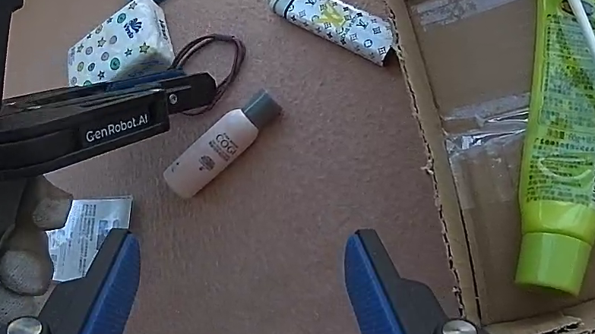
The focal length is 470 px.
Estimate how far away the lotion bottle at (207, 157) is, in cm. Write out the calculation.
Actual span: about 7.2 cm
Opposite edges: (172, 190), (272, 97)
Apparent span = sqrt((272 - 172)^2 + (190 - 97)^2) = 137 px
Distance from the camera = focal length * actual span / apparent span = 470 * 7.2 / 137 = 24.7 cm
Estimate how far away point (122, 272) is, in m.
0.101
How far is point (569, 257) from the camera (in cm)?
12.6
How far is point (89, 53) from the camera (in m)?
0.294
